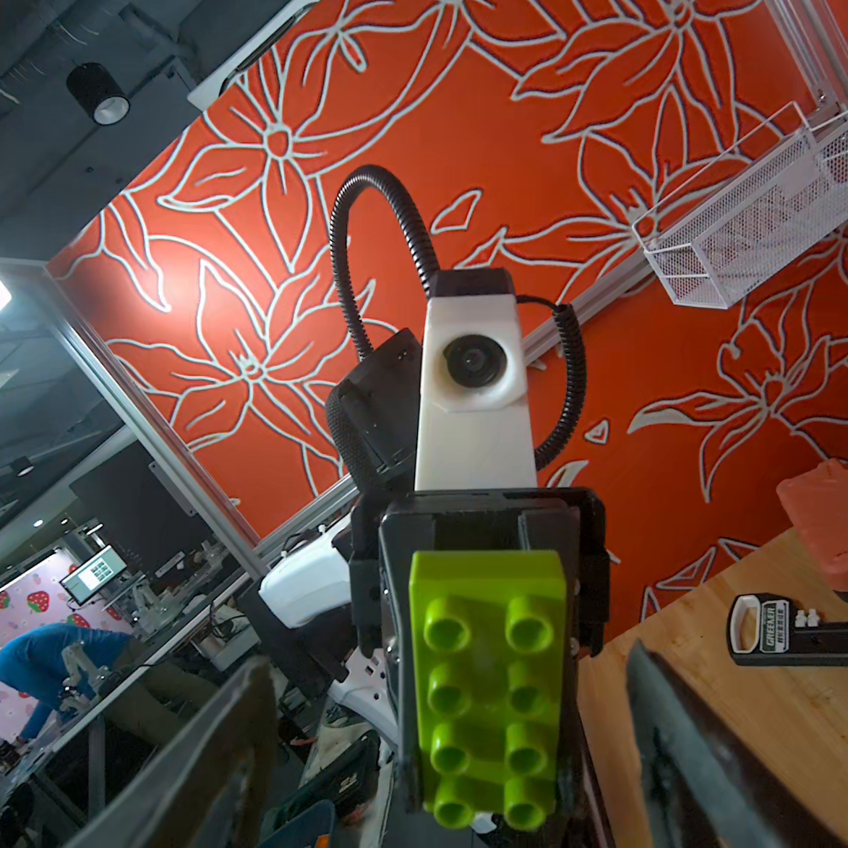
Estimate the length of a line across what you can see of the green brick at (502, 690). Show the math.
Physical size ≈ 2.9 cm
Edges: (416, 691), (561, 690)
Apparent size = √((561 - 416)² + (691 - 690)²) = 145 px
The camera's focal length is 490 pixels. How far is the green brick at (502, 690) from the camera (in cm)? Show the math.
Distance = focal length · physical size / apparent size = 490 · 2.9 / 145 = 9.8 cm
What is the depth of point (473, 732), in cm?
10.1
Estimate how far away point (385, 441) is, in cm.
24.2
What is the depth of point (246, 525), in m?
0.759
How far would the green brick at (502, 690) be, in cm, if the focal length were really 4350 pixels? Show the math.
Distance = focal length · physical size / apparent size = 4350 · 2.9 / 145 = 87.0 cm
